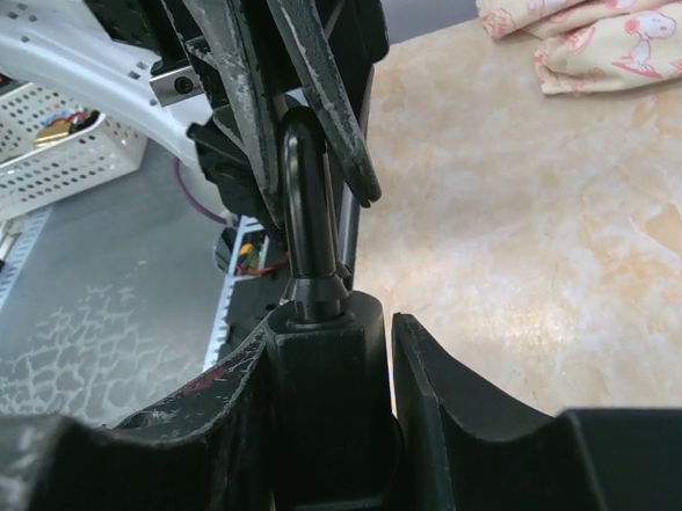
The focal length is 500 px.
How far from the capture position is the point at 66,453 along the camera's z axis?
1.48 inches

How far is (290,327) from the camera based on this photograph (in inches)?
4.19

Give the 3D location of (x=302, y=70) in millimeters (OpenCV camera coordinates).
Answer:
(-7, -36, 97)

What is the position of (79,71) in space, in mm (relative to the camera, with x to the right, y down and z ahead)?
(-194, -137, 378)

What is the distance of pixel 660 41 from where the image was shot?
0.385 m

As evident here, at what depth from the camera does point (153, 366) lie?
47.1cm

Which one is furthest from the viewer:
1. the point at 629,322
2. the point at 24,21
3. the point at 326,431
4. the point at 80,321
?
the point at 80,321

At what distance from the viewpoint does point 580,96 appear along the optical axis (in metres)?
0.437

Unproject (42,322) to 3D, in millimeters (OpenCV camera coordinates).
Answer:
(-339, 76, 580)

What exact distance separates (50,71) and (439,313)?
34.7cm

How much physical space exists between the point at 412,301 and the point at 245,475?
0.325m

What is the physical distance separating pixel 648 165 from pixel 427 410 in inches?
14.65

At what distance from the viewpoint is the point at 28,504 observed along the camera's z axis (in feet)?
0.110

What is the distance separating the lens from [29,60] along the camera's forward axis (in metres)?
0.383

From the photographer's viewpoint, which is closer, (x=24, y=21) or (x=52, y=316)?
(x=24, y=21)

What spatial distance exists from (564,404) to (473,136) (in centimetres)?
26.1

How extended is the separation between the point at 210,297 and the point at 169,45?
1.155 ft

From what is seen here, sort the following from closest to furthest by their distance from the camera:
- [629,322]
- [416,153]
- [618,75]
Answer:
1. [629,322]
2. [618,75]
3. [416,153]

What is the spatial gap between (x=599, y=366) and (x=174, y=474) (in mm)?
324

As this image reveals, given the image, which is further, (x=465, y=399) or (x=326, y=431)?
(x=326, y=431)

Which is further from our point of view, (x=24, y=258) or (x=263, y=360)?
(x=24, y=258)

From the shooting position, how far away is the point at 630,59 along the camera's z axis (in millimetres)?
395

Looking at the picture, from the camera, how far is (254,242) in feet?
1.664
